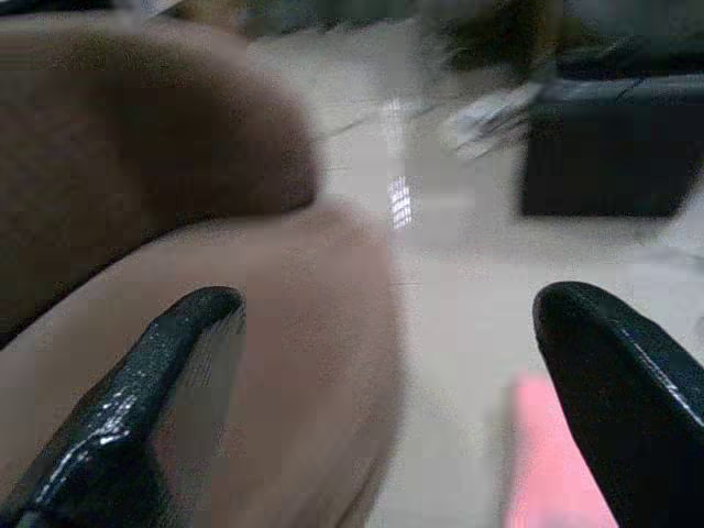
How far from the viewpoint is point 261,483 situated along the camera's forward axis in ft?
1.40

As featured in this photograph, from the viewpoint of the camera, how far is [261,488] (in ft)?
1.39

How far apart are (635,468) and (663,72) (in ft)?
3.63

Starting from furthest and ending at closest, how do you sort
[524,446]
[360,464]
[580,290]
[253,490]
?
[524,446], [360,464], [253,490], [580,290]

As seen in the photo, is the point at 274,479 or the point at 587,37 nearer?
the point at 274,479

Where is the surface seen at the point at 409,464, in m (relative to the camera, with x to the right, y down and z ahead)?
(0.097, 0.345, 0.781)

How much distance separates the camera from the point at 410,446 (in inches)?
31.62

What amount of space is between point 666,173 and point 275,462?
40.05 inches

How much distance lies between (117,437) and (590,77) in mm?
1121

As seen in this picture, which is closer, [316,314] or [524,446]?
[316,314]

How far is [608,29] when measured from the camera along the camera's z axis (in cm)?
89.6

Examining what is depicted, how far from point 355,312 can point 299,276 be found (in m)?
0.10

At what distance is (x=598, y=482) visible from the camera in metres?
0.08

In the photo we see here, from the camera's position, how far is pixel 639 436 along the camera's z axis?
68mm

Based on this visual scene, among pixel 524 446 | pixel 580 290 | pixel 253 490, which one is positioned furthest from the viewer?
pixel 524 446

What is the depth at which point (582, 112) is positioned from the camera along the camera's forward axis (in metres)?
0.93

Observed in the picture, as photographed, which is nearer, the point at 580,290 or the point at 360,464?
the point at 580,290

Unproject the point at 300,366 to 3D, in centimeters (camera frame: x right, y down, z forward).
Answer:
(-5.8, 11.2, 49.9)

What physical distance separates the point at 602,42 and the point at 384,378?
85.8 cm

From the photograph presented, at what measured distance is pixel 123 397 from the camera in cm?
6.0

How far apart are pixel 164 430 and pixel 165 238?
2.546 feet

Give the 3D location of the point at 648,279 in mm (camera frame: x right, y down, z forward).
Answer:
(621, 30, 945)

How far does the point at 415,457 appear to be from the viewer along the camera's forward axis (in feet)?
2.58
